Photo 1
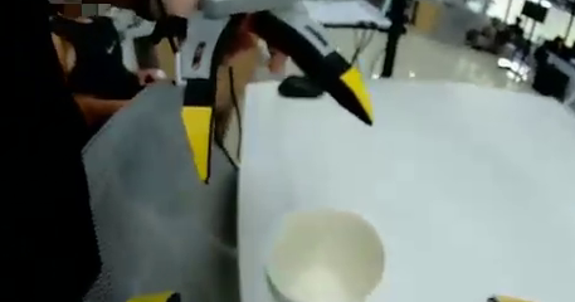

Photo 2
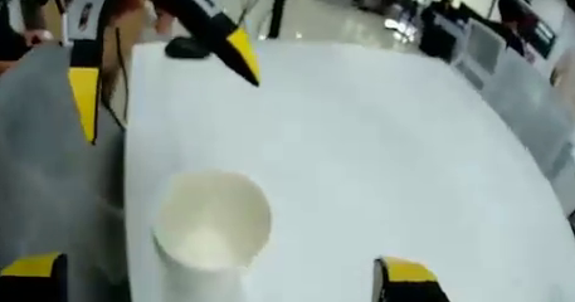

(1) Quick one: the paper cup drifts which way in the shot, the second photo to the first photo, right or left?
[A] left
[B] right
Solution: B
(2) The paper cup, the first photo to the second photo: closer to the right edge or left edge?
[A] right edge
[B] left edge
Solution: B
